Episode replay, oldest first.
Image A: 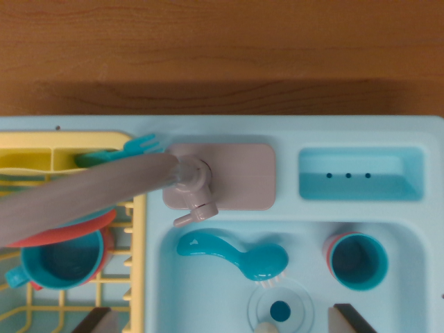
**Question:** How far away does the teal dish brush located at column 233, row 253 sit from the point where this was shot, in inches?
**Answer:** about 14.5 in

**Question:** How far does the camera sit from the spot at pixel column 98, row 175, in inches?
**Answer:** about 6.6 in

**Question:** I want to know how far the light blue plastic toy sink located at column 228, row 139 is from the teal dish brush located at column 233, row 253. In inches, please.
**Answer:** about 4.1 in

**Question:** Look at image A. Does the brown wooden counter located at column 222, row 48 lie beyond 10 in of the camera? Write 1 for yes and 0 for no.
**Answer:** 1

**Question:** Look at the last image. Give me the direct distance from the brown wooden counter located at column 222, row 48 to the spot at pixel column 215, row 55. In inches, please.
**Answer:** about 0.4 in

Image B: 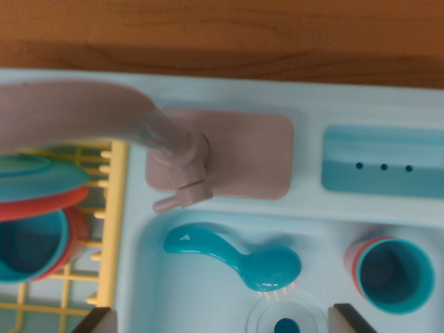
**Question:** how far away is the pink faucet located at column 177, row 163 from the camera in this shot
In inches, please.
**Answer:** about 7.9 in

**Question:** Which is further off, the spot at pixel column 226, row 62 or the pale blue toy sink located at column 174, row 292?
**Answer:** the spot at pixel column 226, row 62

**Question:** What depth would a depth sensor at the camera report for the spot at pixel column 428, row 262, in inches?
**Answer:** about 9.4 in

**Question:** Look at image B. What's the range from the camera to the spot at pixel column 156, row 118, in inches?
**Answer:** about 5.8 in

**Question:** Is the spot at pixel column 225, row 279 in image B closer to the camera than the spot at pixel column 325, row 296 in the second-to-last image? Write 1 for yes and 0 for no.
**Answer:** 1

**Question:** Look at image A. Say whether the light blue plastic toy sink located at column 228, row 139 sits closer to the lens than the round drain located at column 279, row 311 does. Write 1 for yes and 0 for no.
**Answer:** 1

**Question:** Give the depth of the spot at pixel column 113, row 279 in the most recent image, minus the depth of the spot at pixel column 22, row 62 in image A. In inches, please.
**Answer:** -7.7 in

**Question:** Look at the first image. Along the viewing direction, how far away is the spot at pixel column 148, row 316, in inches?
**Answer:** about 12.8 in

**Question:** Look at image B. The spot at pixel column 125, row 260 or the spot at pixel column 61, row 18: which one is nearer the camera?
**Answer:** the spot at pixel column 125, row 260

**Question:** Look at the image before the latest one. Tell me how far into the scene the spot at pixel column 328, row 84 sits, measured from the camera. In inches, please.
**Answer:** about 16.8 in

